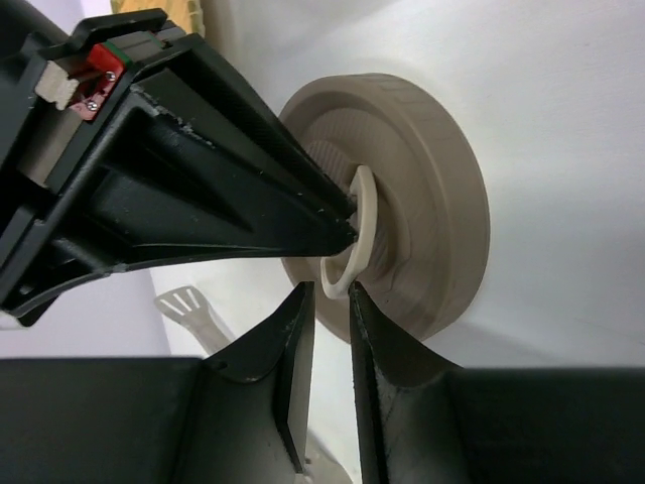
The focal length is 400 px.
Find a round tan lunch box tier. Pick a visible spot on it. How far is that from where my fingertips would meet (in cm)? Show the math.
Where the fingertips would meet: at (330, 293), depth ~ 14.9 cm
Round tan lunch box tier: at (377, 121), depth ~ 13.4 cm
Forward = object depth - fingertip depth = 13.4 - 14.9 = -1.5 cm
Right of the fingertips ~ 1.6 cm
Down from the fingertips ~ -6.1 cm
Total distance = sqrt(forward**2 + right**2 + down**2) = sqrt((-1.5)**2 + 1.6**2 + (-6.1)**2) = 6.5 cm
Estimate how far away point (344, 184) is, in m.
0.160
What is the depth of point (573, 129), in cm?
10.3
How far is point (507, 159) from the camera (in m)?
0.119
